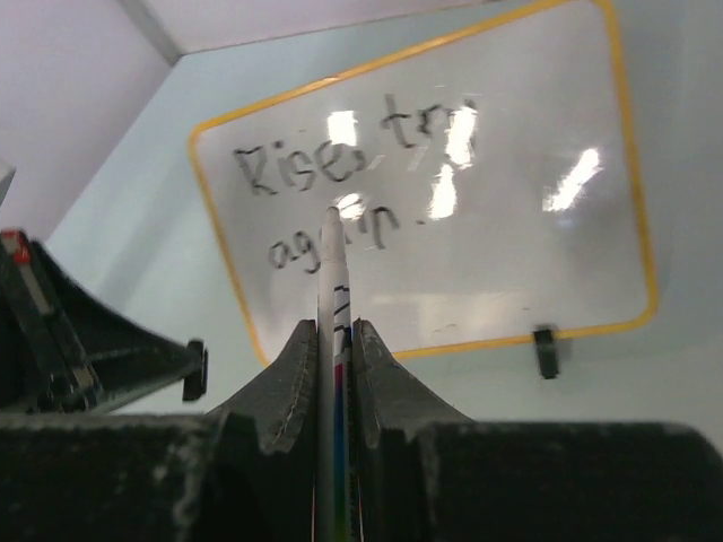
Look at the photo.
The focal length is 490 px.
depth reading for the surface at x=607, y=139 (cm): 29.3
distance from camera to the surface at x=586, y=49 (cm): 28.3
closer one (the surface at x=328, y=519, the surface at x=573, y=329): surface at x=328, y=519
